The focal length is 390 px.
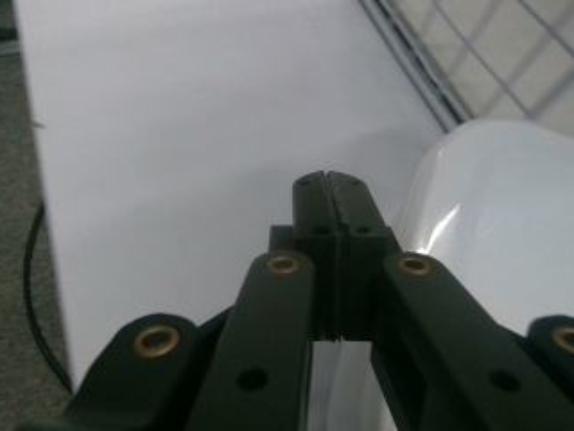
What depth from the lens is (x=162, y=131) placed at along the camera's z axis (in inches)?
6.57

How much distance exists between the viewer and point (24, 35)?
183 mm

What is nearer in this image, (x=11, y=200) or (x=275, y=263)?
(x=275, y=263)

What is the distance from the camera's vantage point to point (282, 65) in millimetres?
192

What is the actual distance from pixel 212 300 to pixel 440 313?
0.091 m

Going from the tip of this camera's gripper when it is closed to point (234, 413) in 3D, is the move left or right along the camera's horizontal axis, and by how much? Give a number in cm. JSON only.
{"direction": "left", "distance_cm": 2.0}

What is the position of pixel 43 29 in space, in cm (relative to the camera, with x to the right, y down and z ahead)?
(-11.4, -8.7, 18.5)

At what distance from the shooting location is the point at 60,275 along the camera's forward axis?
0.139m

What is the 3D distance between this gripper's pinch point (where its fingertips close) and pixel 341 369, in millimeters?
45

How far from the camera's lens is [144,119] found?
16.9 cm

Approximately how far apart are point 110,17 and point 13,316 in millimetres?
762

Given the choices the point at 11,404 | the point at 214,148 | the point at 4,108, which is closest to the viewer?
the point at 214,148

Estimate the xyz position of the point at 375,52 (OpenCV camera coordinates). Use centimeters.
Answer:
(4.7, -8.6, 20.4)

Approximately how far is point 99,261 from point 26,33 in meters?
0.123

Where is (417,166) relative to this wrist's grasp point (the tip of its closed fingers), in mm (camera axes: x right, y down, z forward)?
(45, -24, 62)

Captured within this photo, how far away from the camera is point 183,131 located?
168mm

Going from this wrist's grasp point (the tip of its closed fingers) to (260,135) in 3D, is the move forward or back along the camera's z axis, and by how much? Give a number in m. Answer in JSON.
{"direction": "forward", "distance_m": 0.060}

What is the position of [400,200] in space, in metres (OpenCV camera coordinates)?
(0.049, -0.006, 0.164)

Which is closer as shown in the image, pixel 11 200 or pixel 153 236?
pixel 153 236

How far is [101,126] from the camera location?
0.165 meters

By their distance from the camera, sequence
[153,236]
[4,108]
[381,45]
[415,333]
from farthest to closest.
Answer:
[4,108] > [381,45] > [153,236] > [415,333]

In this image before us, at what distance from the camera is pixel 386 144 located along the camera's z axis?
0.177 m

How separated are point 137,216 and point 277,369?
4.35 inches

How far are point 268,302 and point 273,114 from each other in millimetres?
125

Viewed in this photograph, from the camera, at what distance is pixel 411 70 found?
0.643ft

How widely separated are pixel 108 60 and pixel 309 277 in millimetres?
161

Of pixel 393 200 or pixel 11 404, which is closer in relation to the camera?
pixel 393 200
